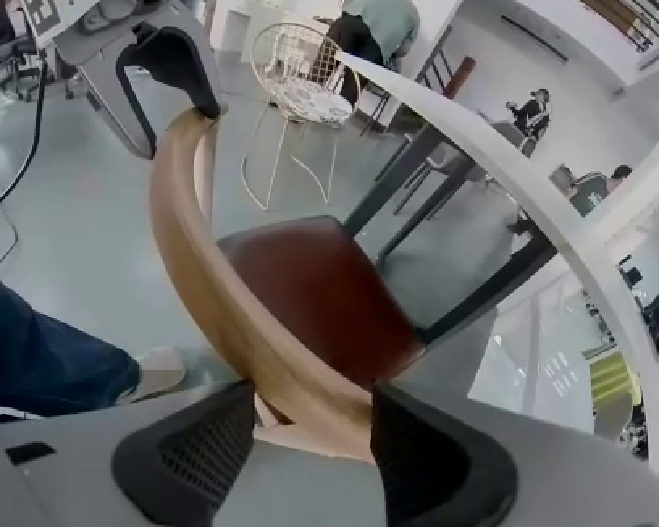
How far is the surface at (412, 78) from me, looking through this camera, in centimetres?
Around 200 centimetres.

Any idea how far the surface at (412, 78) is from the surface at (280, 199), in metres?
About 2.00 metres apart.

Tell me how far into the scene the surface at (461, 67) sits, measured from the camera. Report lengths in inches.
The camera is 106 inches from the surface at (461, 67).

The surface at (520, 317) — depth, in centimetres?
Depth: 124 centimetres.

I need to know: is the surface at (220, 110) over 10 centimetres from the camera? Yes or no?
yes

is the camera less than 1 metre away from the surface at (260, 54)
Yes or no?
no

